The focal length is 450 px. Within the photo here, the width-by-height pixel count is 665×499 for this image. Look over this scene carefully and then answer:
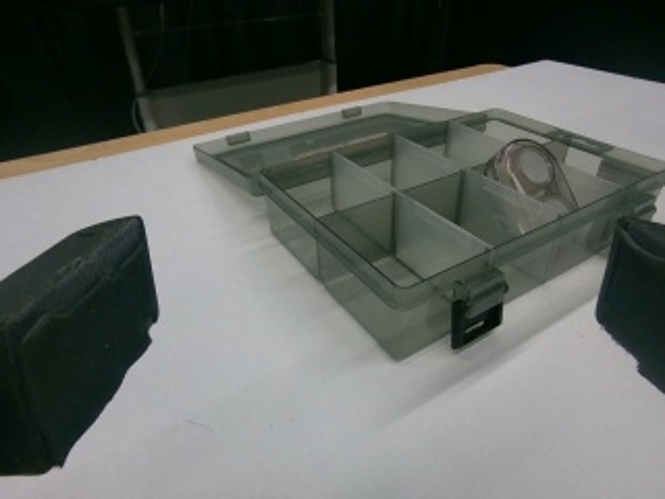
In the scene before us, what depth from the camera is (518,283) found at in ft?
0.700

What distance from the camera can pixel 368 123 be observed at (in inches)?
16.58

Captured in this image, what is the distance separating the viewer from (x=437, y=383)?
0.180 m

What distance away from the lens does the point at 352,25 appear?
1287 millimetres

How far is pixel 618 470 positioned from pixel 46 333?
171 millimetres

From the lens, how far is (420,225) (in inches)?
8.62

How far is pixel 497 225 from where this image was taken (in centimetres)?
23.7

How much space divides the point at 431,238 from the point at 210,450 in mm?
130

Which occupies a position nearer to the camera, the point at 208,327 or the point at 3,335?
the point at 3,335

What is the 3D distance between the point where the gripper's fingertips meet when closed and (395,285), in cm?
6.4

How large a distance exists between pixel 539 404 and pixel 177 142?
37.0 centimetres

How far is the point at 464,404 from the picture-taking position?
0.172 m

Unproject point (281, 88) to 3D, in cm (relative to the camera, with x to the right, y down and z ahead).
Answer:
(-14.9, -47.4, 133.1)

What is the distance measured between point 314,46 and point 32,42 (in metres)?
0.714

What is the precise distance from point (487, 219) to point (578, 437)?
0.119 meters

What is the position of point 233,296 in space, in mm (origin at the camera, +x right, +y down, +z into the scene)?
(-50, 24, 230)

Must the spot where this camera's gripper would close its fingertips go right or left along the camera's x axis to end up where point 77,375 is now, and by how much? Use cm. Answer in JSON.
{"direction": "left", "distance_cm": 4.6}

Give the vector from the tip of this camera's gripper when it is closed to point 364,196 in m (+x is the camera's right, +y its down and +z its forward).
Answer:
(0.011, -0.025, 0.147)

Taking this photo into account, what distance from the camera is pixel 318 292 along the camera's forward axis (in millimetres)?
231

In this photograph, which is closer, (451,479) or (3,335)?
(3,335)

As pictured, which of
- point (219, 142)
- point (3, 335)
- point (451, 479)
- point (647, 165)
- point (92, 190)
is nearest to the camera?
point (3, 335)

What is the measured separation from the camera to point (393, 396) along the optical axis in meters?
0.176

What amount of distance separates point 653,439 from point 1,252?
336 millimetres

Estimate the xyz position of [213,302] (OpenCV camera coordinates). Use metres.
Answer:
(-0.059, 0.026, 0.227)

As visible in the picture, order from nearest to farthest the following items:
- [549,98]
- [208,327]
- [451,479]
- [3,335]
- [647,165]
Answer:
[3,335], [451,479], [208,327], [647,165], [549,98]

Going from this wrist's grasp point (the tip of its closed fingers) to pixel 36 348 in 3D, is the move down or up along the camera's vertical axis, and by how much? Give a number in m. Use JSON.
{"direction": "down", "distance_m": 0.018}

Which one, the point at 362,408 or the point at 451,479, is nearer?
the point at 451,479
